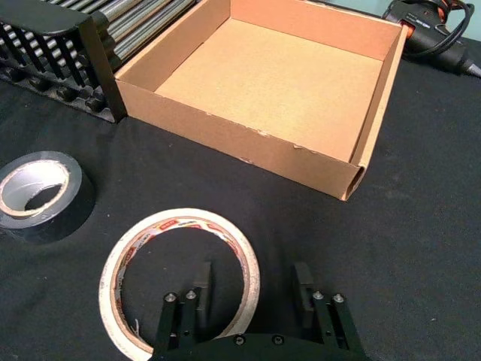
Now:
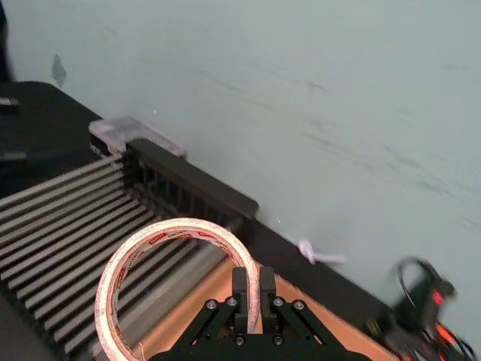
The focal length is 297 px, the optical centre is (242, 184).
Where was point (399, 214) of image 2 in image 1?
out of view
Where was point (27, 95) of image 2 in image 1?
out of view
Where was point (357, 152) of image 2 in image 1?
out of view
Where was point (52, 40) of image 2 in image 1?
out of view
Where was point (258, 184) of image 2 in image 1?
out of view
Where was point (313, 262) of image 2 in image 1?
out of view
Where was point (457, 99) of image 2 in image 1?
out of view
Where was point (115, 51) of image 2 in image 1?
out of view
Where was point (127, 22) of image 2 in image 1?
out of view
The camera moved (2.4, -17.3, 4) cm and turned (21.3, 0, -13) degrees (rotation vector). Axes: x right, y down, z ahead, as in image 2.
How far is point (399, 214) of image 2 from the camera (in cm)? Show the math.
In image 1: out of view, so can't triangulate
Depth ≈ 33.8 cm
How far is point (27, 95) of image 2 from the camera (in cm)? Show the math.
In image 1: out of view, so can't triangulate
Depth ≈ 66.9 cm
